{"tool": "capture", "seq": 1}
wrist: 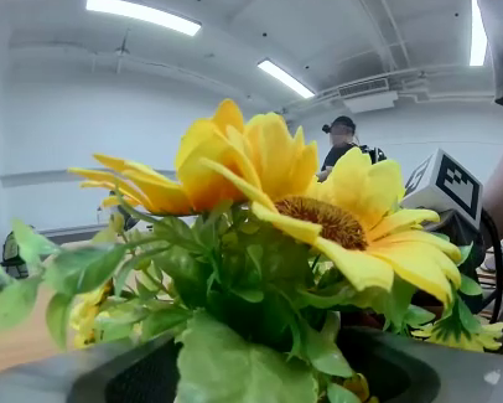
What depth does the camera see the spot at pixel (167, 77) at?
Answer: 9.3 feet
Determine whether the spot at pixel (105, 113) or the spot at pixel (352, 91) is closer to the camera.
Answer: the spot at pixel (105, 113)
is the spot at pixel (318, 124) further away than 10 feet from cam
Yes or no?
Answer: yes
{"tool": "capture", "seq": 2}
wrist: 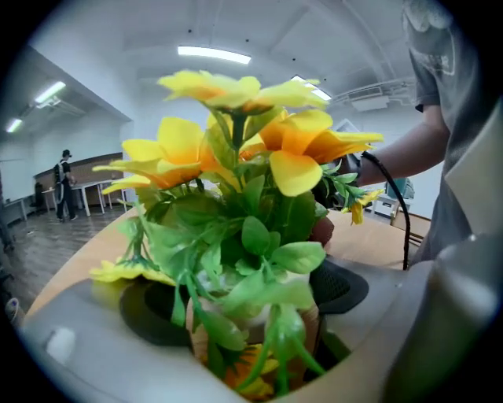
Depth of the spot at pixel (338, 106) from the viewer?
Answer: 9.1 feet
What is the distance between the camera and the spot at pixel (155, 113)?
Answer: 6.5 feet
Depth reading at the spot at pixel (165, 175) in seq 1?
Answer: 9.7 feet
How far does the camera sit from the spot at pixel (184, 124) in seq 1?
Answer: 10.2 feet
